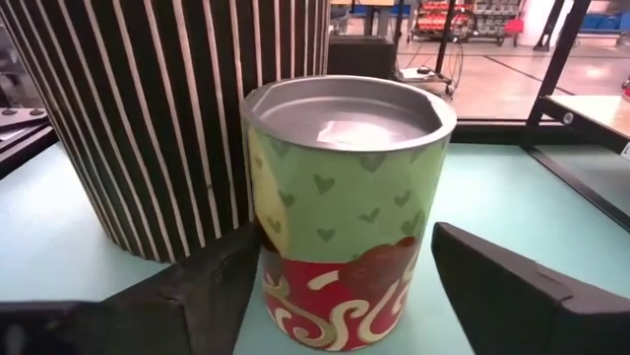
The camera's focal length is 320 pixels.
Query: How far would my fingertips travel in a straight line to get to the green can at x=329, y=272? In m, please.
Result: 0.023
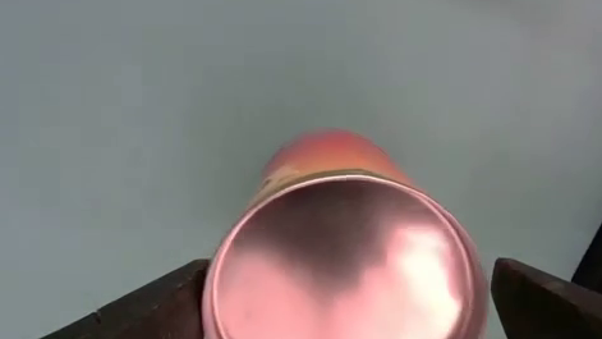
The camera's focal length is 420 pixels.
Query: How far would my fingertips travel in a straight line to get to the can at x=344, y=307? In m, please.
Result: 0.008
